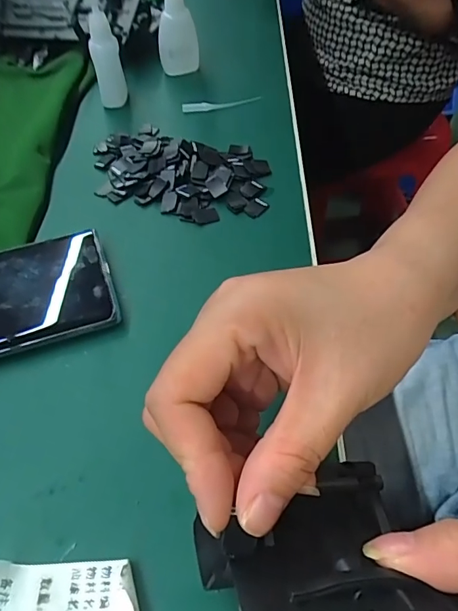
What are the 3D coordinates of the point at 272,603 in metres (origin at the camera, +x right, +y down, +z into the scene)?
(0.011, 0.079, 0.120)

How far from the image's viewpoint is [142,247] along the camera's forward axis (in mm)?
280

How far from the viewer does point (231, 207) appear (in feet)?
0.973

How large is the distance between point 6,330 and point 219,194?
0.511 ft

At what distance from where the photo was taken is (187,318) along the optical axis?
0.847 feet

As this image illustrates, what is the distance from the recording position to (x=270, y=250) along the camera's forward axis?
27.9 cm

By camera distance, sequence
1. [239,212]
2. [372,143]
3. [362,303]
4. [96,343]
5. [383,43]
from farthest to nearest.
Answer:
[372,143], [383,43], [239,212], [96,343], [362,303]

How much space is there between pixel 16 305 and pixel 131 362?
6.7cm

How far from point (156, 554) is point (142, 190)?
222 mm

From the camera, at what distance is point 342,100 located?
75.3 centimetres

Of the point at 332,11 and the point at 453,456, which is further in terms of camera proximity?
the point at 332,11

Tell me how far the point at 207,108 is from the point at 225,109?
1.4cm

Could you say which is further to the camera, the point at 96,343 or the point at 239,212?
the point at 239,212

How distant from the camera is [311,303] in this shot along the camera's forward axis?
13.7 centimetres

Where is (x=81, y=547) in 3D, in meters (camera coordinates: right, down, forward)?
(-0.058, 0.094, 0.174)

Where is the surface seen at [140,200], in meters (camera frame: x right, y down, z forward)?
(-0.059, -0.070, 0.305)

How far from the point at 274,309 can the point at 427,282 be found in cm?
5.7

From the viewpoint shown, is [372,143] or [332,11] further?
[372,143]

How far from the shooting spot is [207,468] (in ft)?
0.414

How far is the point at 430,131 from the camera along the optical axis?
0.850 m

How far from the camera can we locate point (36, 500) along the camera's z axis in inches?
7.29

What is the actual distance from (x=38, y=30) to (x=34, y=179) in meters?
0.205

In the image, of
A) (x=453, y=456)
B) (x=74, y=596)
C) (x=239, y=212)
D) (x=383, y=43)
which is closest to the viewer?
(x=74, y=596)
